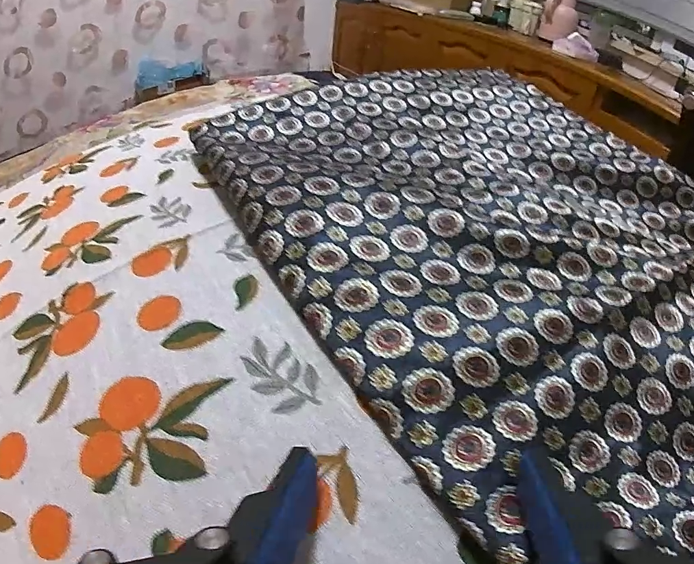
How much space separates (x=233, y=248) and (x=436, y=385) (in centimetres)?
11.6

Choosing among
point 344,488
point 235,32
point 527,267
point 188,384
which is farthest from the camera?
point 235,32

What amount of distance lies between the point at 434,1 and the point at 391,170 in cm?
162.5

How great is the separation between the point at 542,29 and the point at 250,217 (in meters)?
1.556

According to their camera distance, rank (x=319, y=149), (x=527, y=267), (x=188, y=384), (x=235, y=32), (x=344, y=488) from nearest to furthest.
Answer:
(x=344, y=488) → (x=188, y=384) → (x=527, y=267) → (x=319, y=149) → (x=235, y=32)

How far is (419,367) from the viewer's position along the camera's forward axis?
13.7 centimetres

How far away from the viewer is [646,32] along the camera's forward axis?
41.34 inches

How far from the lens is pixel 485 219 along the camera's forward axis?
7.42 inches

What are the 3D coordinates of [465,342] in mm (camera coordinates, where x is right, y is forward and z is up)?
(41, 141, -21)

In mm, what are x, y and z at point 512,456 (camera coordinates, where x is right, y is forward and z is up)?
(50, 113, -52)

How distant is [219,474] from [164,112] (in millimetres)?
1206

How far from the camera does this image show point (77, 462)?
116 mm

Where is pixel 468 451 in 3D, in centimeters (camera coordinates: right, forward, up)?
(3.6, 11.7, -5.1)

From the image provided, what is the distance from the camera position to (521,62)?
1157 mm

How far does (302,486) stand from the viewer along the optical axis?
0.323ft

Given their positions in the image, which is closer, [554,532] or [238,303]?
[554,532]

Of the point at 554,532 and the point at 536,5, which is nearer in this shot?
the point at 554,532

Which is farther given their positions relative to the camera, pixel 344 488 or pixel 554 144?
pixel 554 144

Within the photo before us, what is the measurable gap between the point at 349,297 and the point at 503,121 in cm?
18.7

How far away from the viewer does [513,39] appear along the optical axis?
1.178 metres

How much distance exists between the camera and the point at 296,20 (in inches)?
68.61

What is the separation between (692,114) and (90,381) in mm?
846

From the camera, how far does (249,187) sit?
211 mm
